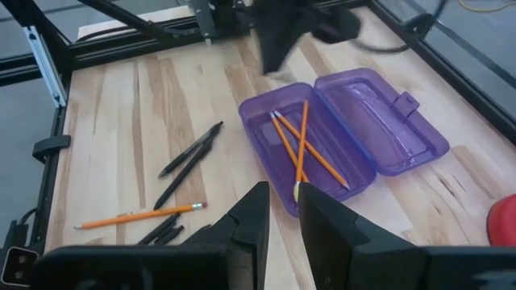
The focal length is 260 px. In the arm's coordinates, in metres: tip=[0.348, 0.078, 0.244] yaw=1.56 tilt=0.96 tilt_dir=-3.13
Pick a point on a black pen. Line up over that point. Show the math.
Black pen: pixel (205, 149)
Going straight down, the gripper lands at: (275, 279)
Offset right in the picture ≈ -0.110 m
Offset up in the picture ≈ 0.195 m
Picture right, in the arm's axes = (cos(yaw), sin(yaw)) = (cos(1.56), sin(1.56)) = (0.011, 1.000)
Picture up, in the arm's axes = (-sin(yaw), cos(yaw)) = (-1.000, 0.011)
Move = offset right × picture right + offset up × picture up = -0.110 × (0.011, 1.000) + 0.195 × (-1.000, 0.011) = (-0.196, -0.108) m
Target = tip + move = (0.348, 0.078) + (-0.196, -0.108) = (0.152, -0.030) m
Distance to move = √((-0.196)² + (-0.108)²) = 0.224 m
Already lined up (within 0.02 m)? 0.224 ≥ 0.02, so no
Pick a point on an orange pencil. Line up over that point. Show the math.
Orange pencil: pixel (183, 209)
Going straight down, the gripper lands at: (275, 279)
Offset right in the picture ≈ -0.130 m
Offset up in the picture ≈ 0.092 m
Picture right, in the arm's axes = (cos(yaw), sin(yaw)) = (cos(1.56), sin(1.56)) = (0.011, 1.000)
Picture up, in the arm's axes = (-sin(yaw), cos(yaw)) = (-1.000, 0.011)
Move = offset right × picture right + offset up × picture up = -0.130 × (0.011, 1.000) + 0.092 × (-1.000, 0.011) = (-0.093, -0.129) m
Target = tip + move = (0.348, 0.078) + (-0.093, -0.129) = (0.255, -0.051) m
Distance to move = √((-0.093)² + (-0.129)²) = 0.159 m
Already lined up (within 0.02 m)? 0.159 ≥ 0.02, so no
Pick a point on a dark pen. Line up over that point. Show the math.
Dark pen: pixel (214, 130)
Going straight down, the gripper lands at: (275, 279)
Offset right in the picture ≈ -0.100 m
Offset up in the picture ≈ 0.236 m
Picture right, in the arm's axes = (cos(yaw), sin(yaw)) = (cos(1.56), sin(1.56)) = (0.011, 1.000)
Picture up, in the arm's axes = (-sin(yaw), cos(yaw)) = (-1.000, 0.011)
Move = offset right × picture right + offset up × picture up = -0.100 × (0.011, 1.000) + 0.236 × (-1.000, 0.011) = (-0.237, -0.097) m
Target = tip + move = (0.348, 0.078) + (-0.237, -0.097) = (0.111, -0.019) m
Distance to move = √((-0.237)² + (-0.097)²) = 0.256 m
Already lined up (within 0.02 m)? 0.256 ≥ 0.02, so no
